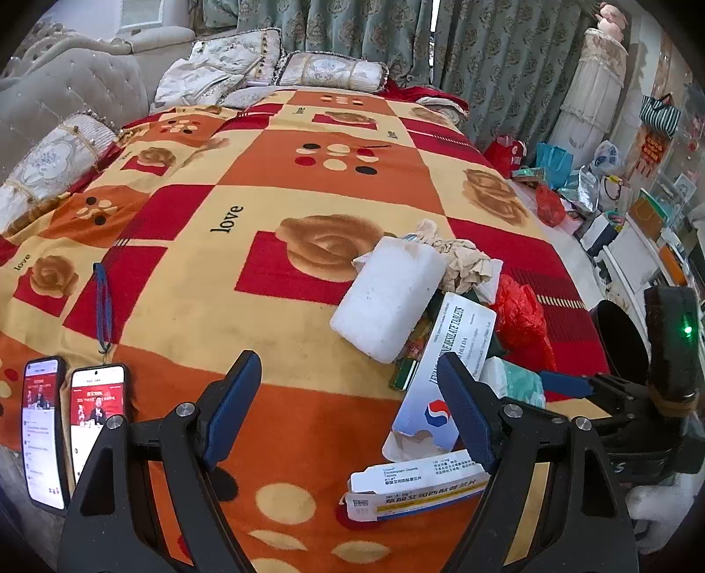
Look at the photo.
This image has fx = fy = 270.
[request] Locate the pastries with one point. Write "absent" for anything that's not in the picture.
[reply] absent
